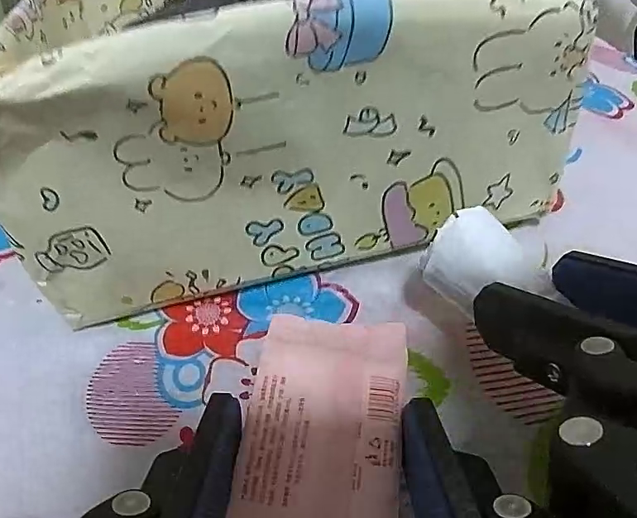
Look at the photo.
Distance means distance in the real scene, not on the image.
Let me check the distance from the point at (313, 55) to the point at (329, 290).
3 inches.
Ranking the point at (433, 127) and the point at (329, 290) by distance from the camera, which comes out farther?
The point at (329, 290).
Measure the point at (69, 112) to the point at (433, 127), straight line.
4 inches.
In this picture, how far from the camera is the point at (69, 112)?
4 inches.
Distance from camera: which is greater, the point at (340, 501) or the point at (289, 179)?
The point at (289, 179).
